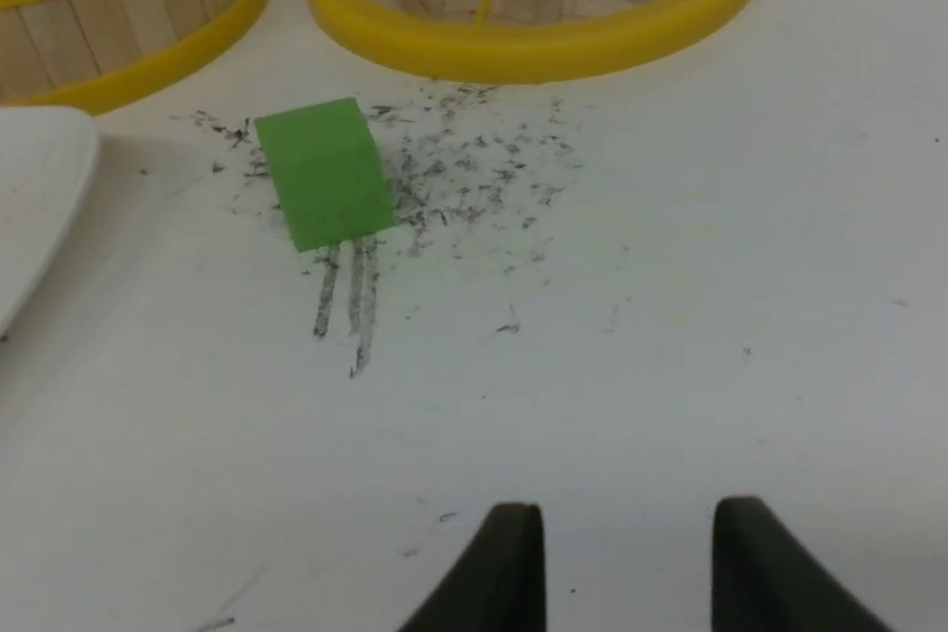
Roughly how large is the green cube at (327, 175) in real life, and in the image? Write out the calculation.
Physical size: about 4.7 cm
Edges: (307, 107), (347, 239)
Size in pixels = sqrt((347 - 307)^2 + (239 - 107)^2) = 138 px
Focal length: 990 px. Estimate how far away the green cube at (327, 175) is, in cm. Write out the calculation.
Distance = focal length * physical size / size in pixels = 990 * 4.7 / 138 = 33.7 cm
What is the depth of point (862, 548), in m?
0.245
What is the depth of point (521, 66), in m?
0.410
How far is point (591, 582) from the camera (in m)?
0.242
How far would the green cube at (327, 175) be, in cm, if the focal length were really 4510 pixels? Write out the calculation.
Distance = focal length * physical size / size in pixels = 4510 * 4.7 / 138 = 153.6 cm
